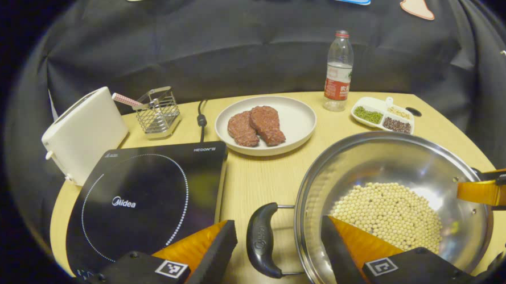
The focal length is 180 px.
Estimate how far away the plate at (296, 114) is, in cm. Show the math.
Actual span ≈ 21.4 cm
Opposite edges: (214, 125), (315, 125)
Span in the image = 315 − 214 = 101 px
Distance from the camera = focal length × actual span / span in the image = 180 × 21.4 / 101 = 38.1 cm
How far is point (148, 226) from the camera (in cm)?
15.0
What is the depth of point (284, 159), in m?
0.320
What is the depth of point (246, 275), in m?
0.162
